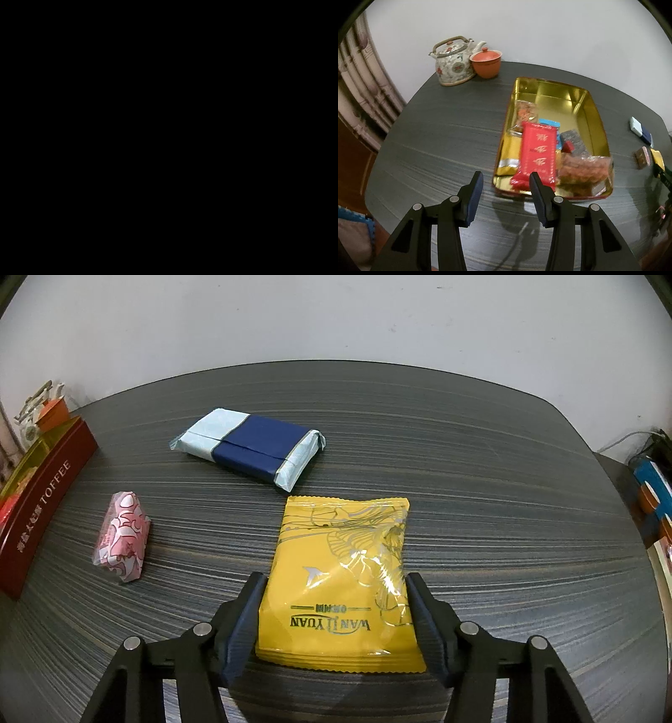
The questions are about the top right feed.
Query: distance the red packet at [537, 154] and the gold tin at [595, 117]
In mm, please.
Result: About 154 mm
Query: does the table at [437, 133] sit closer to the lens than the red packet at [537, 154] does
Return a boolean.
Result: False
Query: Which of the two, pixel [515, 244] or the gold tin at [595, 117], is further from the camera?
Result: The gold tin at [595, 117]
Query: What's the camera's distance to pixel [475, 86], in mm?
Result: About 322 mm
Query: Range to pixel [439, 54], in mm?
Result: About 266 mm
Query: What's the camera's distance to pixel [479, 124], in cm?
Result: About 25.2 cm
